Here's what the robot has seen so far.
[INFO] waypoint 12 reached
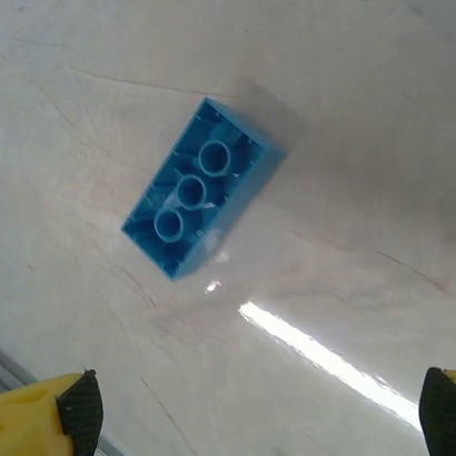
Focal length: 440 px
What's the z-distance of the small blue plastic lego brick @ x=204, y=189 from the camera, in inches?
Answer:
Maybe 6.4 inches.
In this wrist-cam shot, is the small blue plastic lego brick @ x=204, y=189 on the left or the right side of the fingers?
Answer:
The small blue plastic lego brick @ x=204, y=189? left.
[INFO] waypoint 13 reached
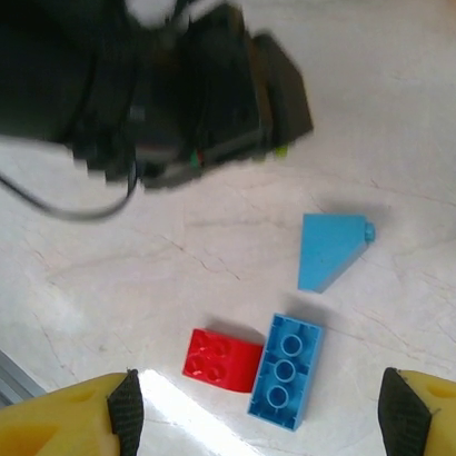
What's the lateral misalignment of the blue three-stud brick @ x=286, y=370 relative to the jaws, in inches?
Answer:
About 0.7 inches right.
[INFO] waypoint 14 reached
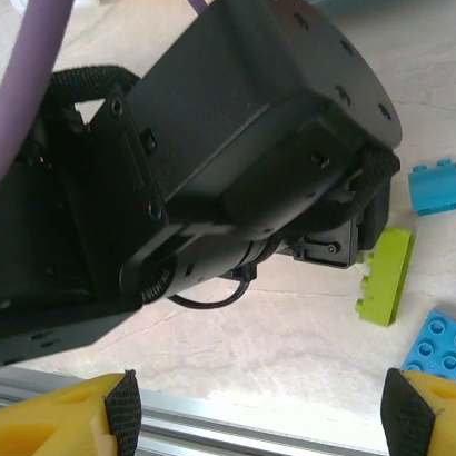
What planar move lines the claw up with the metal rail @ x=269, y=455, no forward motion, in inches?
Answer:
Just 0.4 inches right and 9.2 inches down.
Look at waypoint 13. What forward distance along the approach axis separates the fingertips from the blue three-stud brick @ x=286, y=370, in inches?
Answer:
Roughly 5.4 inches.
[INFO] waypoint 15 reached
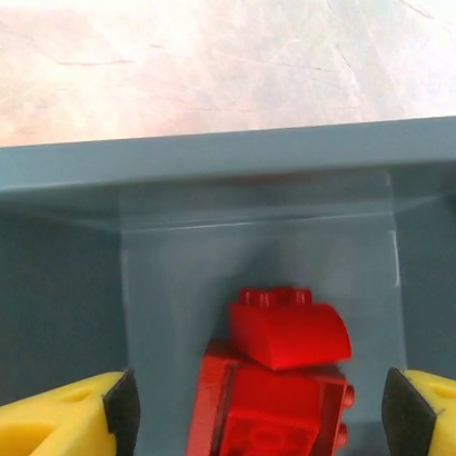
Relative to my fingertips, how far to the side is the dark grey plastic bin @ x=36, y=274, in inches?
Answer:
Close to 2.5 inches left.
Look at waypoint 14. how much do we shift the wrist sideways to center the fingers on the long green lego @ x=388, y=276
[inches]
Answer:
Probably 3.4 inches right.
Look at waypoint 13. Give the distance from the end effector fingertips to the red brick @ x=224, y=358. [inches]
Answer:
About 7.8 inches straight-line.
